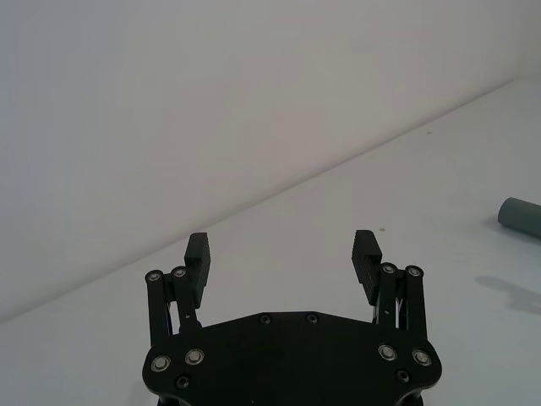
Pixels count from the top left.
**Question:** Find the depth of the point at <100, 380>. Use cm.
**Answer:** Close to 24 centimeters.

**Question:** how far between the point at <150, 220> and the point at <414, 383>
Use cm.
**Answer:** My estimate is 33 centimeters.

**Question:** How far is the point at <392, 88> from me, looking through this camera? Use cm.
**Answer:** Roughly 49 centimeters.

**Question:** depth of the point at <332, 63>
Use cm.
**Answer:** Close to 42 centimeters.

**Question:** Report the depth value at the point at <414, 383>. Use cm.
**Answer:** Roughly 9 centimeters from the viewpoint.

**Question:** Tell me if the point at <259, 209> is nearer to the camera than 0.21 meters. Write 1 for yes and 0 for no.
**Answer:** 0

